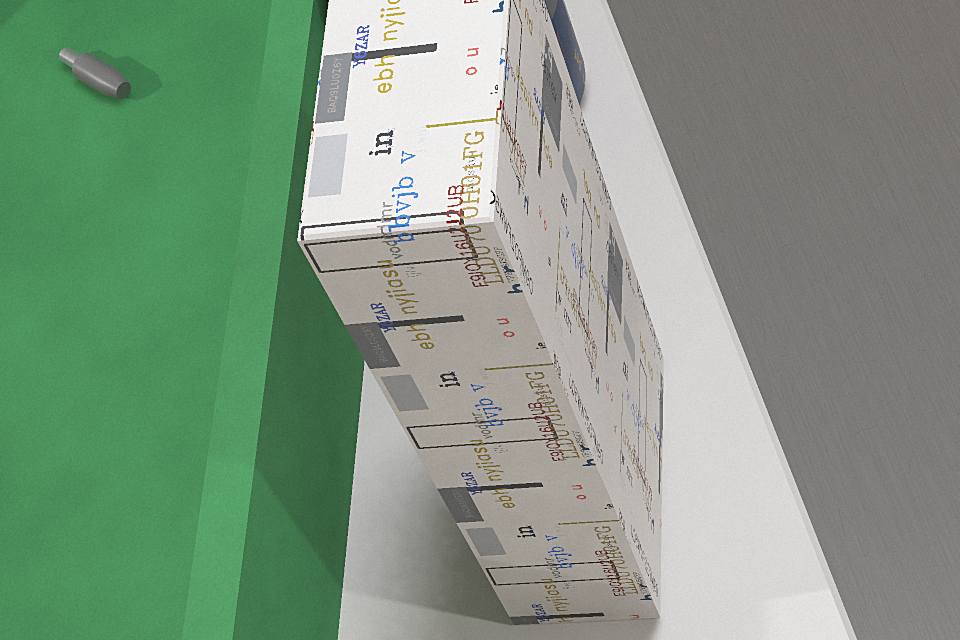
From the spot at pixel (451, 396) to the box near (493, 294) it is 4.4 centimetres.
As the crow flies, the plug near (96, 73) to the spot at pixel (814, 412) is 100.2 centimetres.
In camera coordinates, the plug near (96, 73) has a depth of 70.3 centimetres.
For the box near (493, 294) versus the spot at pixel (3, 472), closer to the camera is the box near (493, 294).
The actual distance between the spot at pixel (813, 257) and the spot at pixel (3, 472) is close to 114.2 centimetres.
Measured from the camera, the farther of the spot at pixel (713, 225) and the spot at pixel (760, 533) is the spot at pixel (713, 225).
